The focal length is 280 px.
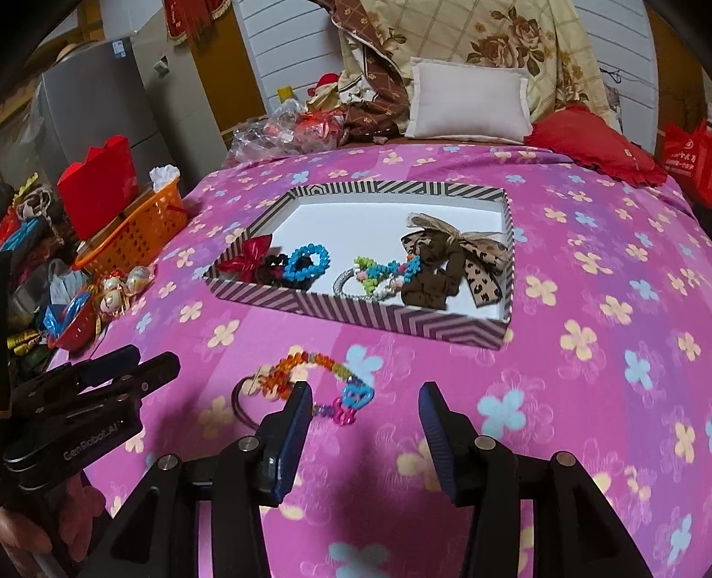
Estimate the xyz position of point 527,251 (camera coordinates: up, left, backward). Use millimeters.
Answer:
(48, -193, -276)

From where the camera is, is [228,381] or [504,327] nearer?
[504,327]

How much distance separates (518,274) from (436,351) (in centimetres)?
12.8

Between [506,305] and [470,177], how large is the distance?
0.326 meters

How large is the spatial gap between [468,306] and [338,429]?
0.495 ft

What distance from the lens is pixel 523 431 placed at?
0.148 metres

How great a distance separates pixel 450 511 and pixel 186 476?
14.9cm

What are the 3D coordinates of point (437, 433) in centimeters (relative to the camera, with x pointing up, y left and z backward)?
(-5.0, -2.8, -8.5)

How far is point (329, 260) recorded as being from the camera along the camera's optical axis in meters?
0.323

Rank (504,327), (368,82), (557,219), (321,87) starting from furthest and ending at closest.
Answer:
(321,87)
(368,82)
(557,219)
(504,327)

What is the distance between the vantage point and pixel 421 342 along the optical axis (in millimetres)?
222

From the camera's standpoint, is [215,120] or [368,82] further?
[215,120]

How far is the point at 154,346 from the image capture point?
0.972ft

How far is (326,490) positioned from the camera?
150 millimetres

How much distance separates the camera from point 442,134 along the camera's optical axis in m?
0.758

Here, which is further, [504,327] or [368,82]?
[368,82]

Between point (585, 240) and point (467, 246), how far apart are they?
0.644ft

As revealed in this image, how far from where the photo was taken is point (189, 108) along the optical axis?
118.8cm

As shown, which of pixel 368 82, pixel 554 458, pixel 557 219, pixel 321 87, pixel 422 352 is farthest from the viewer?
pixel 321 87

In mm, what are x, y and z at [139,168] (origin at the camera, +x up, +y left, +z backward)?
(613, 1028, -964)

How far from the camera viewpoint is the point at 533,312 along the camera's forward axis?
21.6cm

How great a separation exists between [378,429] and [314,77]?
1303mm

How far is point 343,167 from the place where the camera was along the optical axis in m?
0.583
